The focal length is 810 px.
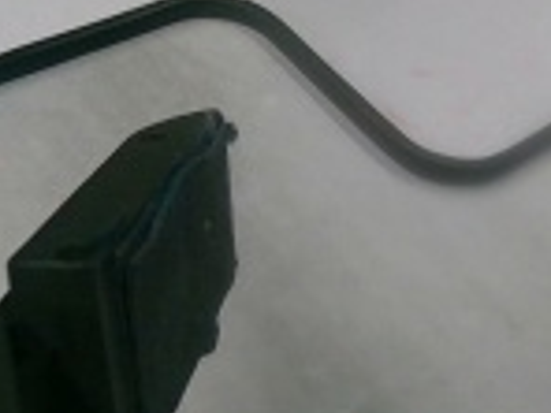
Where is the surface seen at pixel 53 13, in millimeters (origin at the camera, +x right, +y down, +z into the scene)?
(-50, -45, 197)

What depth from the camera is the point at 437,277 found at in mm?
162

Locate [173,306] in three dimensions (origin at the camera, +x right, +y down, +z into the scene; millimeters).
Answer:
(-10, 10, 84)

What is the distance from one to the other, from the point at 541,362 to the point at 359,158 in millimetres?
59

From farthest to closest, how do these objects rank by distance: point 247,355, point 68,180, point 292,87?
point 292,87 > point 68,180 > point 247,355

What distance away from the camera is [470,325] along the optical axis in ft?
0.509

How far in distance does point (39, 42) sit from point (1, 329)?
13.1cm

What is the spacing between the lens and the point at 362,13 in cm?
20.4

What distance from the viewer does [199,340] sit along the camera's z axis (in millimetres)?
93

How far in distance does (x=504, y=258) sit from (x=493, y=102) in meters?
0.042

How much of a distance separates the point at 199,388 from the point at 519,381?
58mm

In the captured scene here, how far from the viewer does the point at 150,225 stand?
0.256ft

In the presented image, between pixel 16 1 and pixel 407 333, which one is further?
pixel 16 1

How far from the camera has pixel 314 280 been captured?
160 millimetres

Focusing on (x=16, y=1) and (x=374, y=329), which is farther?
(x=16, y=1)

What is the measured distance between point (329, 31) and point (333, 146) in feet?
0.115

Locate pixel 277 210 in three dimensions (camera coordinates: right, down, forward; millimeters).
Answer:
(1, 1, 170)

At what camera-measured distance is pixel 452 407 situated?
0.475ft

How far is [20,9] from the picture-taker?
19.7cm

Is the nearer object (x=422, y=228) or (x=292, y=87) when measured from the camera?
(x=422, y=228)

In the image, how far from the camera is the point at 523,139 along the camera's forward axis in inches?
7.11

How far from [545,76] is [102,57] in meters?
0.107

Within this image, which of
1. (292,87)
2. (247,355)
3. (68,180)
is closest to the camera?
(247,355)
